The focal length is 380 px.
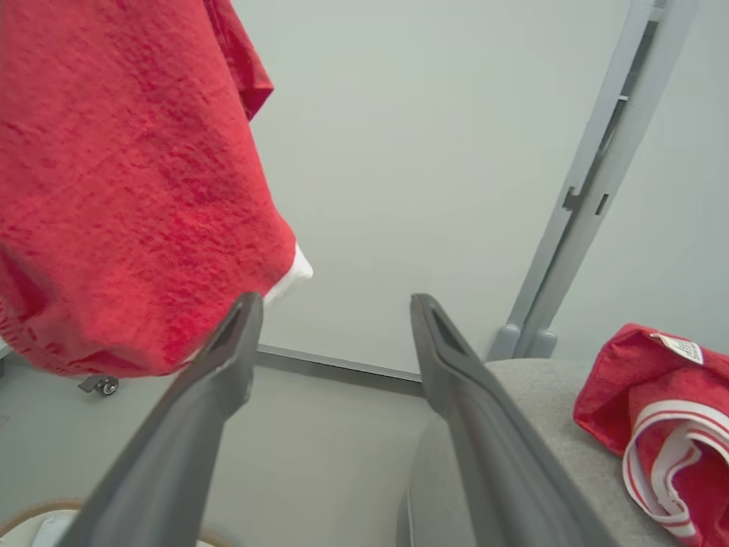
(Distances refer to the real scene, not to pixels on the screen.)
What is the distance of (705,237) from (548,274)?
0.25 m

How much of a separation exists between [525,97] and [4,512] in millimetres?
983

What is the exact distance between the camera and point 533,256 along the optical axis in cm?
68.3

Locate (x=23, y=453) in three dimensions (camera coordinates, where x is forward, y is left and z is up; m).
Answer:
(0.540, 0.565, -0.302)

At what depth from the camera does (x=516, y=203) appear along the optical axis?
64.6 cm

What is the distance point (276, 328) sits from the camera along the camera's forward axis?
768 millimetres

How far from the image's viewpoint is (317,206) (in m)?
0.66

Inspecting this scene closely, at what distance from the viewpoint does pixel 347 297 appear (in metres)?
0.73

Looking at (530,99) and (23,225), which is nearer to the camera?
(23,225)

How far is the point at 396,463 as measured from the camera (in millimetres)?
689

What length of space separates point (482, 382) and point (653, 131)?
70.1cm

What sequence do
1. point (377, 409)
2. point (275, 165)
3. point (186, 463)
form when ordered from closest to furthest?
point (186, 463)
point (275, 165)
point (377, 409)

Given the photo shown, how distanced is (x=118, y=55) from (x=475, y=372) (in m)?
0.17

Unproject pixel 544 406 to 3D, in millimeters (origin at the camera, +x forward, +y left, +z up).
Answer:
(386, -178, -131)

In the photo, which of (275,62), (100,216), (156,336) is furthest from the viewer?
(275,62)

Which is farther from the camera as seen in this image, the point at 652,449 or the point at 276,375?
the point at 276,375

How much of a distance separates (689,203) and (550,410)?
490 millimetres

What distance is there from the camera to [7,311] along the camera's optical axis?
128 millimetres

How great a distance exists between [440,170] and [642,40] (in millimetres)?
327

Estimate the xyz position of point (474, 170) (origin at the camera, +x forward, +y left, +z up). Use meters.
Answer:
(0.624, -0.177, 0.167)

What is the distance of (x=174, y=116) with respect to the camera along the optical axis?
153mm

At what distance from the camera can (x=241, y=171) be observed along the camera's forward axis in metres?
0.17

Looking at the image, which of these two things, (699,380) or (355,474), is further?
(355,474)
